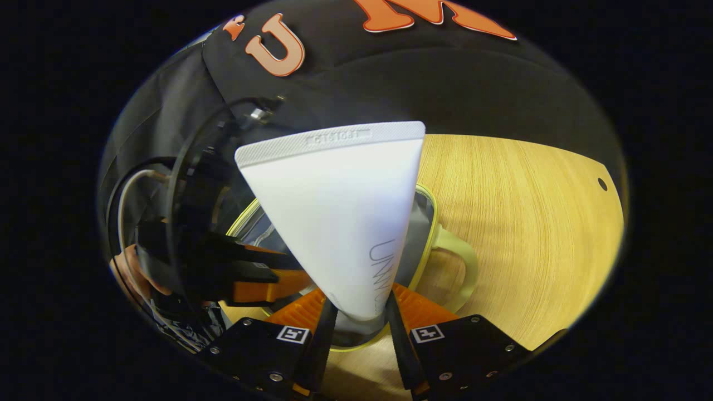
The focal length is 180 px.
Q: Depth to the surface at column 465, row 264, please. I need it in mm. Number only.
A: 196
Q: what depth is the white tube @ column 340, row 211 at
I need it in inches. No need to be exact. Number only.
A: 2
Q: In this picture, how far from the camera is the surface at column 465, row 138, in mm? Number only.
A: 403
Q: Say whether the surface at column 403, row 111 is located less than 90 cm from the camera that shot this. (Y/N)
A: Y.
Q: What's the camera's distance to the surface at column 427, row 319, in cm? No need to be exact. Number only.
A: 8
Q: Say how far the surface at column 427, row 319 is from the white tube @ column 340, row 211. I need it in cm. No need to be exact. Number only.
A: 9
